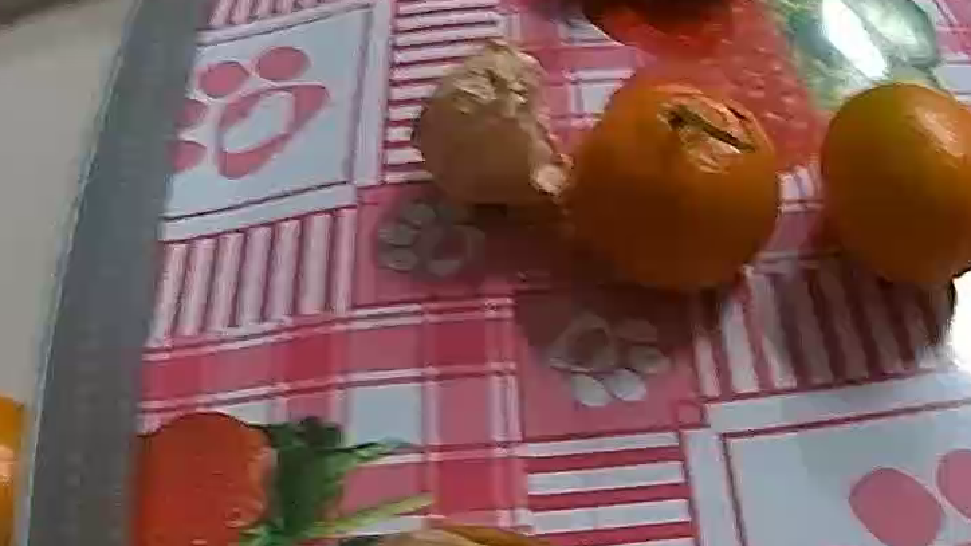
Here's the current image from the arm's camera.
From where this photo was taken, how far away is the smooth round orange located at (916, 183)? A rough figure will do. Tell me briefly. 12 centimetres from the camera.
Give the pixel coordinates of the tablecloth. (930, 364)
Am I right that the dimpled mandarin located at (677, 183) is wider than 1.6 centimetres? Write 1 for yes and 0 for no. 1
